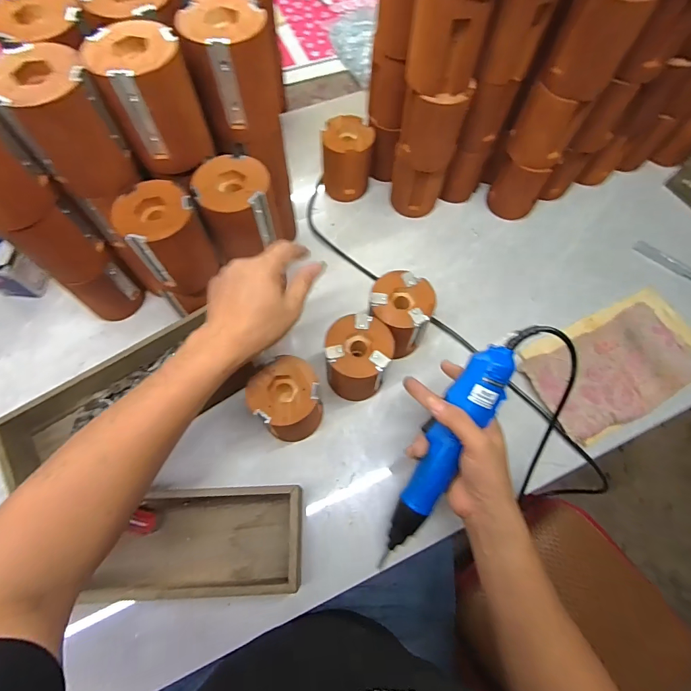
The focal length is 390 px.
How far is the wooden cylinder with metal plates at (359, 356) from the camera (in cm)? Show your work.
Edge pixels: (359, 312), (359, 401)
Real size ≈ 11.0 cm
Apparent size = 401 − 312 = 89 px
Distance from the camera = focal length × real size ÷ apparent size = 390 × 11.0 ÷ 89 = 48.2 cm
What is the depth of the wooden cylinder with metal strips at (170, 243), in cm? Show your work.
Edge pixels: (117, 198), (206, 290)
Real size ≈ 14.2 cm
Apparent size = √((206 − 117)² + (290 − 198)²) = 128 px
Distance from the camera = focal length × real size ÷ apparent size = 390 × 14.2 ÷ 128 = 43.3 cm
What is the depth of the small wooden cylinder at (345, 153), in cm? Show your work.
Edge pixels: (347, 115), (347, 203)
Real size ≈ 14.0 cm
Apparent size = 203 − 115 = 88 px
Distance from the camera = focal length × real size ÷ apparent size = 390 × 14.0 ÷ 88 = 62.0 cm
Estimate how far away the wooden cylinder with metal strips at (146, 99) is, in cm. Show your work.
Edge pixels: (110, 24), (194, 170)
Real size ≈ 16.2 cm
Apparent size = √((194 − 110)² + (170 − 24)²) = 168 px
Distance from the camera = focal length × real size ÷ apparent size = 390 × 16.2 ÷ 168 = 37.6 cm
